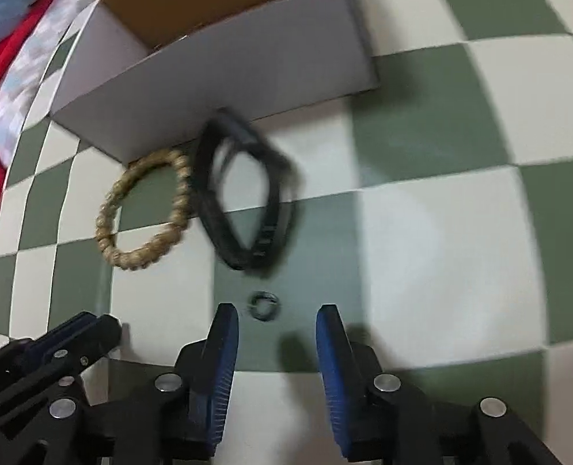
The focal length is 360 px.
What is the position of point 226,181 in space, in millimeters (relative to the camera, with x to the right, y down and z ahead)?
(-32, -28, 190)

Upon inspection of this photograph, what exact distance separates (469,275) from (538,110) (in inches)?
3.64

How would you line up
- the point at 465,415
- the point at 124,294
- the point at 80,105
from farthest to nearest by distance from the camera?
the point at 124,294, the point at 80,105, the point at 465,415

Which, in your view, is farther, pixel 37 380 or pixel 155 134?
pixel 155 134

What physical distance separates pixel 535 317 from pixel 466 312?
3.1 centimetres

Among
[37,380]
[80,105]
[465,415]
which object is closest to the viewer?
[465,415]

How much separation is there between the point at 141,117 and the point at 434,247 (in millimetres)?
166

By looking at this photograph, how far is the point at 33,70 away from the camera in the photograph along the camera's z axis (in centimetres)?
40.7

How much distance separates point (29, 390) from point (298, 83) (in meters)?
0.187

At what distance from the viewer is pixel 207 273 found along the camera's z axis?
0.583 feet

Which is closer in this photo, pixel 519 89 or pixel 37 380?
pixel 37 380

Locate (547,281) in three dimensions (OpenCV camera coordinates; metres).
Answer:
(0.109, 0.021, 0.117)

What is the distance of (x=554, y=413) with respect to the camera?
0.327 feet

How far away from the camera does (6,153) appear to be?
38.5 centimetres

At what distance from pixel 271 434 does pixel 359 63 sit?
17.8cm

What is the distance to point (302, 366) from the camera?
14.7cm

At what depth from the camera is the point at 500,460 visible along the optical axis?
46mm

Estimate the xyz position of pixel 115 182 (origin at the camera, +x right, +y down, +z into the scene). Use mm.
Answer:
(-120, -35, 228)

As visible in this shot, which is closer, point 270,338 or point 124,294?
point 270,338

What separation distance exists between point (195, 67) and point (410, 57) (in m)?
0.115

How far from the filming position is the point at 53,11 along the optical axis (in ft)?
1.480

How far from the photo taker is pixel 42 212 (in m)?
0.259

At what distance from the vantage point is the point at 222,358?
89mm
